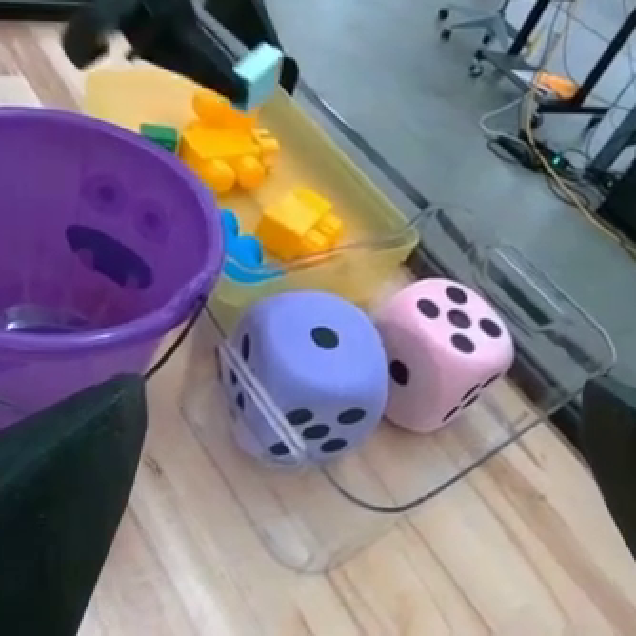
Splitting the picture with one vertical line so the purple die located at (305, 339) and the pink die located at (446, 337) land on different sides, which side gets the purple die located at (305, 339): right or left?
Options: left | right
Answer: left
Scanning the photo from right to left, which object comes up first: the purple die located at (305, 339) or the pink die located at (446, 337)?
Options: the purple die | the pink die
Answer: the pink die
